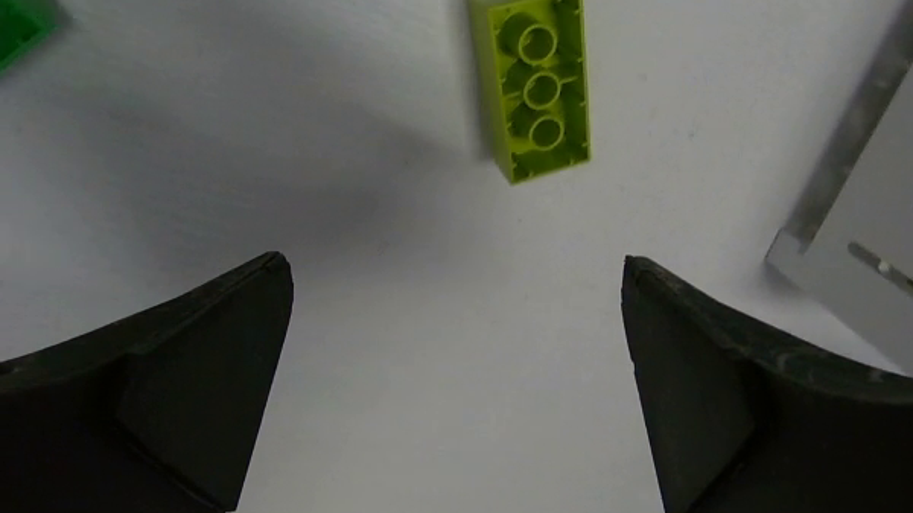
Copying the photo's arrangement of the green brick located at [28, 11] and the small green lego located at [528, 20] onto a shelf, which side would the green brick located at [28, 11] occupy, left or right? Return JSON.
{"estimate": "left"}

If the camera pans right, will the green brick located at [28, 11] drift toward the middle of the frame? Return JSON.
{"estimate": "no"}

